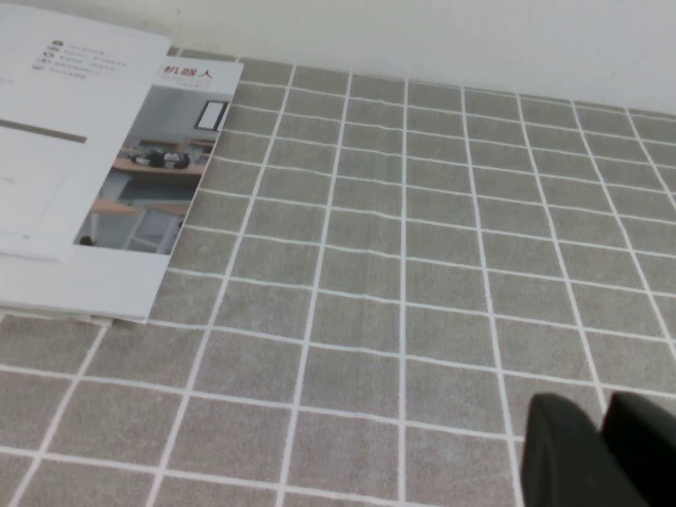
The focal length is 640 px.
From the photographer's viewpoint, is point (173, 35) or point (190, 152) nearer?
point (190, 152)

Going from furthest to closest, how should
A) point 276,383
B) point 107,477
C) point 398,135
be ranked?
point 398,135
point 276,383
point 107,477

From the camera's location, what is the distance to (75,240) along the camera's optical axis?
0.335m

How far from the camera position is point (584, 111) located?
55.4 centimetres

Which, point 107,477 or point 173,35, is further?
point 173,35

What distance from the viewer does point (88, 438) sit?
10.48 inches

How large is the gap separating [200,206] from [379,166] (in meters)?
0.132

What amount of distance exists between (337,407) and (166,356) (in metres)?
0.084

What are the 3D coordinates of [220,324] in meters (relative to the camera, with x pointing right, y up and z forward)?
(-0.058, -0.029, 0.321)

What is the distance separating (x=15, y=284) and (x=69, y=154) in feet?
0.355

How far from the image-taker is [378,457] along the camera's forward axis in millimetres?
276

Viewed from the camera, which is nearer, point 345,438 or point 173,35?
point 345,438

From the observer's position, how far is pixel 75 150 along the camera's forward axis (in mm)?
391

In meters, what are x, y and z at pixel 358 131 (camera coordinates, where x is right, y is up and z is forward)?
(0.017, 0.102, 0.481)

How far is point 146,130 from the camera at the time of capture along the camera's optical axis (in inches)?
16.75

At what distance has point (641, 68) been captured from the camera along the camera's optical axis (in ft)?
1.780

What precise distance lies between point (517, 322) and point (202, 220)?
18.9 cm

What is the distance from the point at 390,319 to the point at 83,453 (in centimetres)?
15.9

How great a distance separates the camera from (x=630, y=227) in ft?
1.416

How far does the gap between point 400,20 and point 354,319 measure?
297mm

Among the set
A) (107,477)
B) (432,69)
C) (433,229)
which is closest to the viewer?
(107,477)

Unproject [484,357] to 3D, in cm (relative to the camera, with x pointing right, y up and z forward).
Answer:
(7.6, -4.6, 32.7)

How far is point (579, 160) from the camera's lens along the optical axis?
0.491 meters
